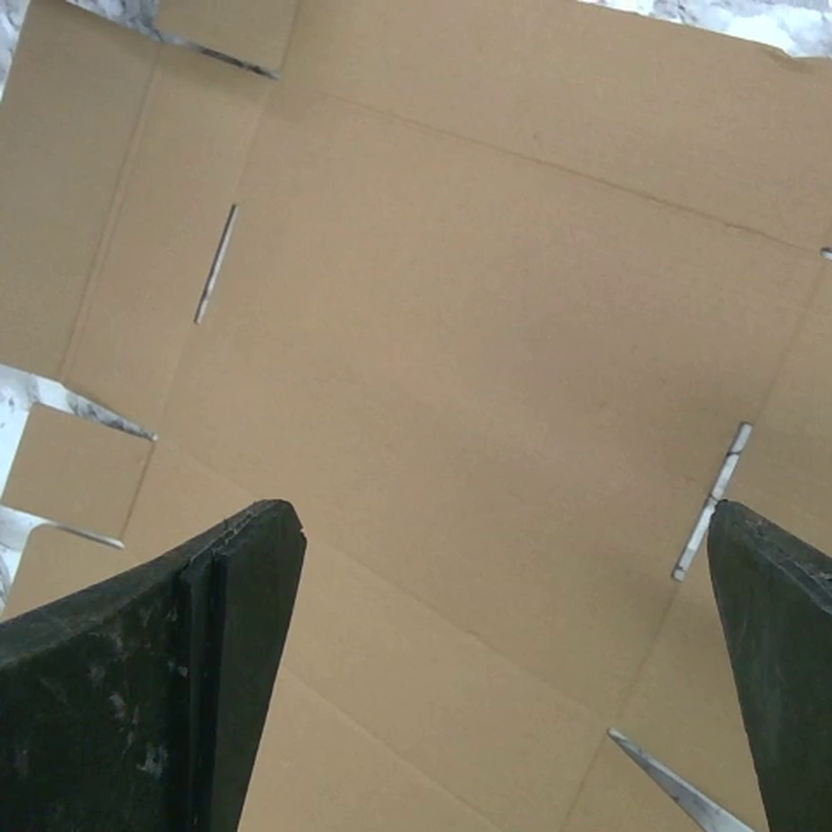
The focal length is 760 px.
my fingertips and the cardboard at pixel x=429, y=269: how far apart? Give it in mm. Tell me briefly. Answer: Straight-line range from the fingertips to the cardboard at pixel x=429, y=269: 186 millimeters.
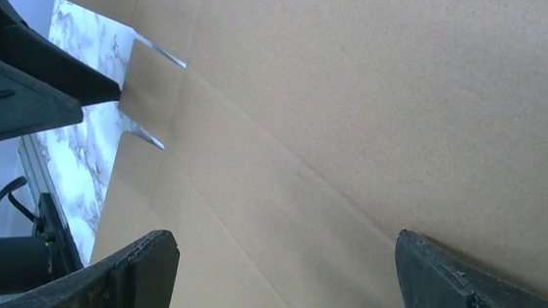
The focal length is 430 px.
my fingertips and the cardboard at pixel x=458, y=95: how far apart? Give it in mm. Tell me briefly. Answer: Straight-line range from the fingertips to the cardboard at pixel x=458, y=95: 76 millimeters.
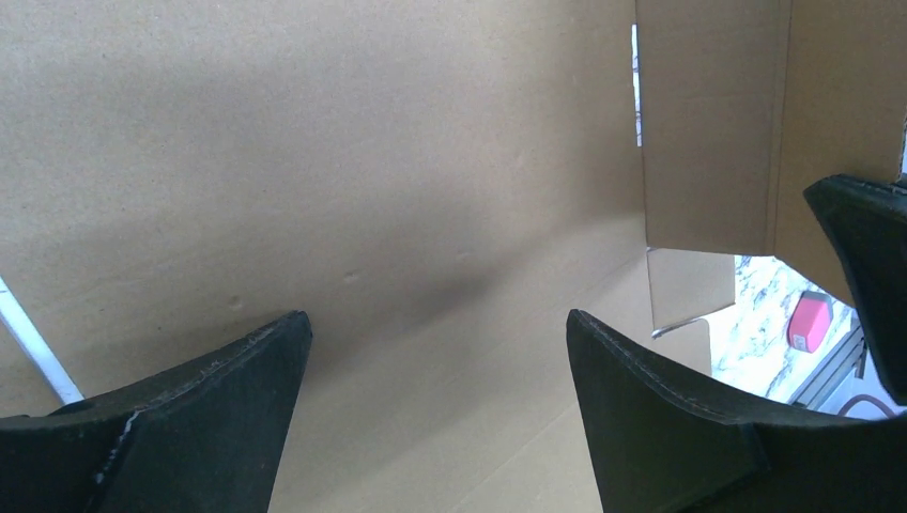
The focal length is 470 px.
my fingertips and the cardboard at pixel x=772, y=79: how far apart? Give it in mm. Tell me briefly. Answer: Straight-line range from the fingertips to the cardboard at pixel x=772, y=79: 173 millimeters.
